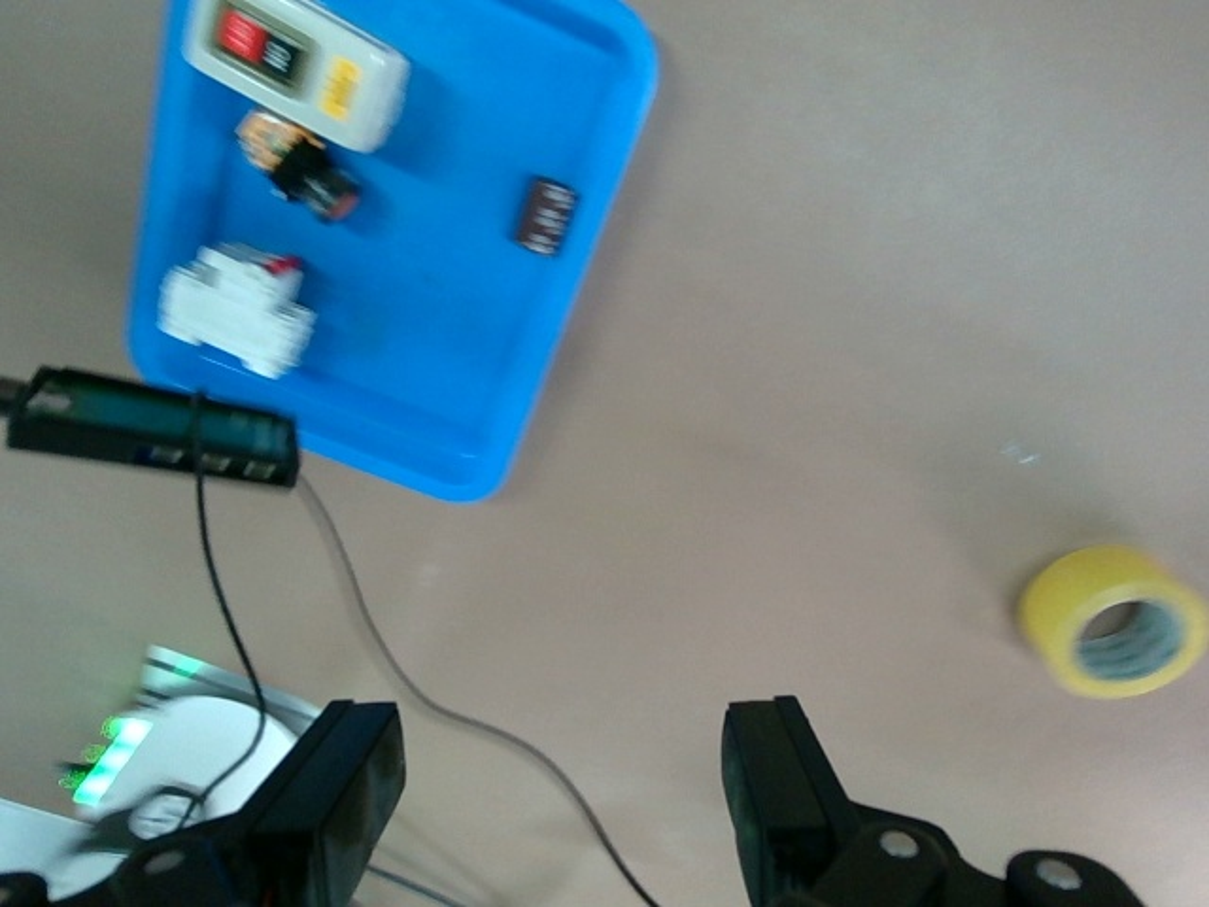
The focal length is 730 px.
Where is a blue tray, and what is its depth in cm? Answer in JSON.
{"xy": [412, 388], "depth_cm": 52.4}
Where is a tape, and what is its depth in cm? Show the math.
Pixel: (1123, 652)
Edge pixels: (1069, 556), (1162, 684)
Span in the image = √((1162 - 1069)² + (684 - 556)²) = 158 px
Physical span ≈ 11.7 cm
Depth = focal length × physical span / span in the image = 730 × 11.7 / 158 = 54.1 cm
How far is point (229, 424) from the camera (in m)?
0.372
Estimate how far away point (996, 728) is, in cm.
64.1
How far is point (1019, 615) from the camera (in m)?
0.589
